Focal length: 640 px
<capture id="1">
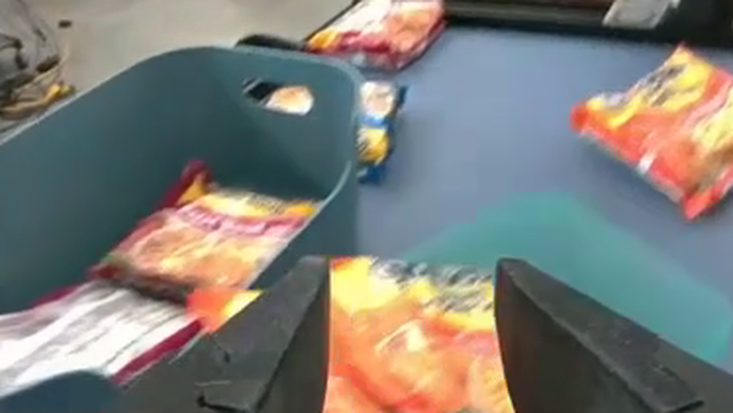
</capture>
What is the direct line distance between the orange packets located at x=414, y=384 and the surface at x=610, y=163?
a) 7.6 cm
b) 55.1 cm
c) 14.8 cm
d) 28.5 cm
d)

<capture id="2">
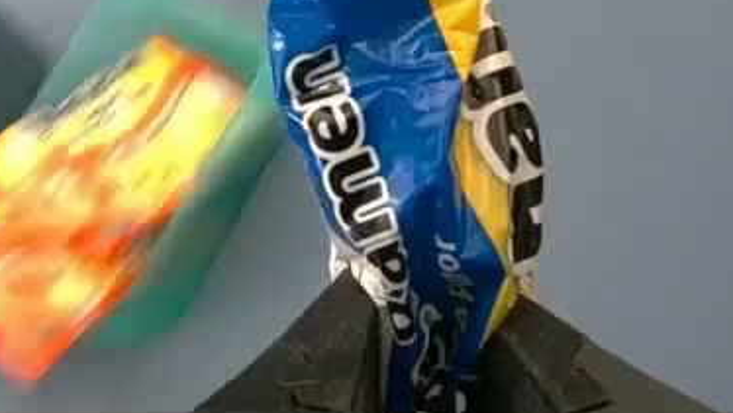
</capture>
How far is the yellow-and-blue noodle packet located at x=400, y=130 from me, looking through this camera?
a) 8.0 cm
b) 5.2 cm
a)

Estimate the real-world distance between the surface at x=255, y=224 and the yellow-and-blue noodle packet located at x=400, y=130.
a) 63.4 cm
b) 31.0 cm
b)

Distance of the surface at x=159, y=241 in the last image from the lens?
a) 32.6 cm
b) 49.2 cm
a)

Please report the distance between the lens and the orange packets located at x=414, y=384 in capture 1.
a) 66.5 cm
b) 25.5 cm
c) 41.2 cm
b)

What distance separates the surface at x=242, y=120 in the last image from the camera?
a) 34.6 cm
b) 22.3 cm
a)

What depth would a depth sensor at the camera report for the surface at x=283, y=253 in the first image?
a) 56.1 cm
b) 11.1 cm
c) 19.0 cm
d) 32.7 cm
d)

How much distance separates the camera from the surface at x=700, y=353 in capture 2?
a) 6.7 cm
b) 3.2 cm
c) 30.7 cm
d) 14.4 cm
c)

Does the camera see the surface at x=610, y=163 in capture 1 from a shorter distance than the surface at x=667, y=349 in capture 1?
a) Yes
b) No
b)

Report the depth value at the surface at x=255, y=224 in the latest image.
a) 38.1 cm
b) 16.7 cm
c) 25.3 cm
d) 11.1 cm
a)

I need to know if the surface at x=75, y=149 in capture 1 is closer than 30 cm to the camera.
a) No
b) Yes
a)

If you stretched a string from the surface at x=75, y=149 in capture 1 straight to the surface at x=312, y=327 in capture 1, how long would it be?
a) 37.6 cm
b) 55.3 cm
a)

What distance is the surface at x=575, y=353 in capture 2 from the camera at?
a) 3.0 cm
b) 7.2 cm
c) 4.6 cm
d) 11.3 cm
b)

